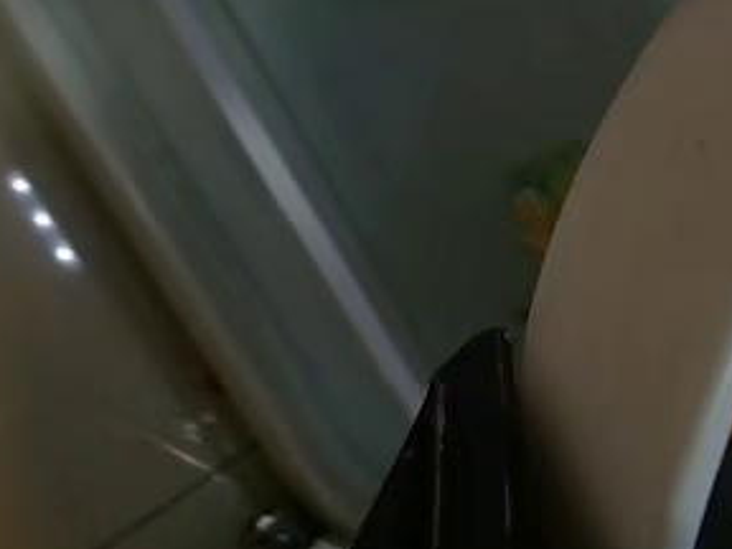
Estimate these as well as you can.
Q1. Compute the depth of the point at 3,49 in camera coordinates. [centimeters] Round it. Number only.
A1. 65

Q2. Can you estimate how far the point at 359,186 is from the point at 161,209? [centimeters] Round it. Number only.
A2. 15

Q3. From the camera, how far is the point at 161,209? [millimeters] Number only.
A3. 641

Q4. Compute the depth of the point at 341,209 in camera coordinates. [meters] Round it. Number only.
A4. 0.54

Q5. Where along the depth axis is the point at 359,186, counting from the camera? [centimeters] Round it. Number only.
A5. 55

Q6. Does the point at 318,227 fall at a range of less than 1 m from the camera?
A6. Yes

